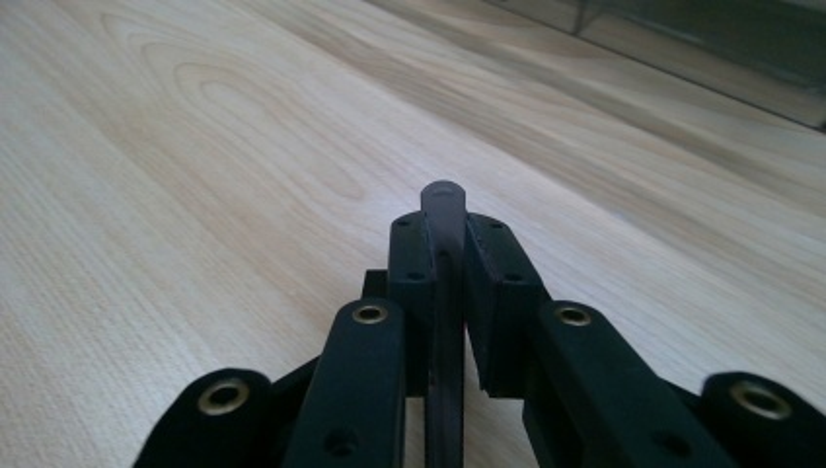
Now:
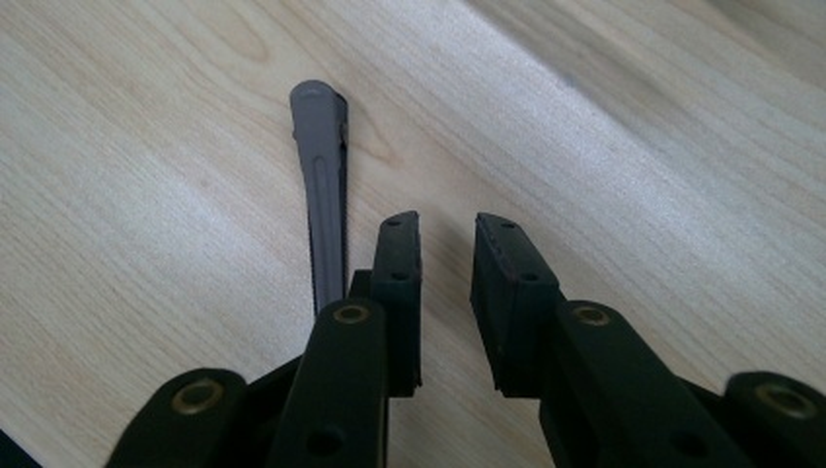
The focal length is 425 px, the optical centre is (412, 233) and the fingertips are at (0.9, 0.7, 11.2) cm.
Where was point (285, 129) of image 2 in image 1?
[373, 249]
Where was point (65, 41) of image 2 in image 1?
[198, 185]
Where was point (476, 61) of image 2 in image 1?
[538, 202]
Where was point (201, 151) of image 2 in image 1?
[294, 265]
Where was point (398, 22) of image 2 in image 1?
[472, 176]
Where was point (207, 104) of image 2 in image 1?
[306, 229]
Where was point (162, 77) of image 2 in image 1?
[272, 209]
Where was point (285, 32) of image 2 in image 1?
[378, 180]
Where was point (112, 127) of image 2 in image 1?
[218, 245]
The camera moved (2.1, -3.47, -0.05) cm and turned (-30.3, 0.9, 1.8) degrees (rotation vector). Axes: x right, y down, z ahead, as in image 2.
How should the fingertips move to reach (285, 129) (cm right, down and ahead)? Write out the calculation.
Match in image 1: (373, 249)
Lens distortion: small
With the camera's turn undone = (373, 249) rotated by (30.3, -0.9, -1.8) degrees = (357, 7)
Disparity in y = 7 - 129 = -122 px
Pixels from centre = 7 - 233 = -226 px
Depth = (focal length * move down - pixels from centre * move ahead) / disparity = (425 * (-3.47) - (-226) * (-0.05)) / (-122) = (-1474.75 - 11.3) / (-122) = -1486.05 / (-122) = 12.2 cm
Right of the camera = (x - centre x) * depth / focal length = (285 - 412) * 12.2 / 425 = -3.6 cm
Down from the camera = (y - centre y) * depth / focal length = (129 - 233) * 12.2 / 425 = -3.0 cm
Offset = (right, down, depth) - fingertips = (-3.6, -3.0, 12.2) - (0.9, 0.7, 11.2) = (-4.5, -3.7, 1.0) cm
Is that point where the fingertips would close? no
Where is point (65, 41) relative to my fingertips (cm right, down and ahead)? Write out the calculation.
Match in image 1: (198, 185)
Lens distortion: small
With the camera's turn undone = (198, 185) rotated by (30.3, -0.9, -1.8) degrees = (132, -76)
Disparity in y = -76 - 41 = -117 px
Pixels from centre = -76 - 233 = -309 px
Depth = (focal length * move down - pixels from centre * move ahead) / disparity = (425 * (-3.47) - (-309) * (-0.05)) / (-117) = (-1474.75 - 15.45) / (-117) = -1490.2 / (-117) = 12.7 cm
Right of the camera = (x - centre x) * depth / focal length = (65 - 412) * 12.7 / 425 = -10.4 cm
Down from the camera = (y - centre y) * depth / focal length = (41 - 233) * 12.7 / 425 = -5.7 cm
Offset = (right, down, depth) - fingertips = (-10.4, -5.7, 12.7) - (0.9, 0.7, 11.2) = (-11.3, -6.4, 1.5) cm
Is that point where the fingertips would close? no
